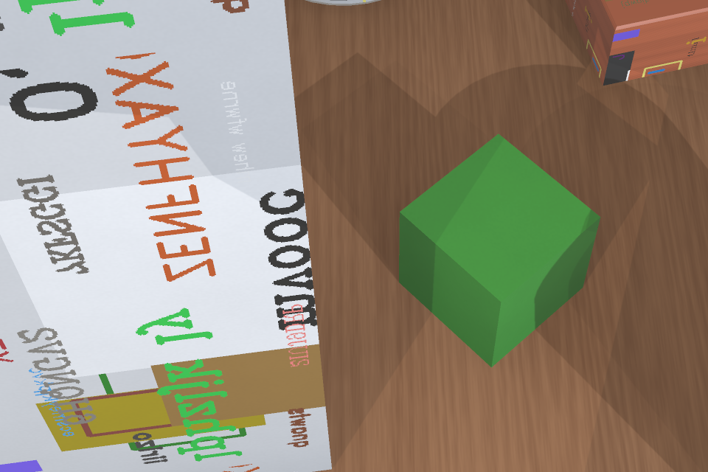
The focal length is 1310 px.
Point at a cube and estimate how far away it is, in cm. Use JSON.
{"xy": [495, 248], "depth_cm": 35.5}
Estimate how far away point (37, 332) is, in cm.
27.8
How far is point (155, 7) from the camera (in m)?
0.20
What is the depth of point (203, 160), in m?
0.23
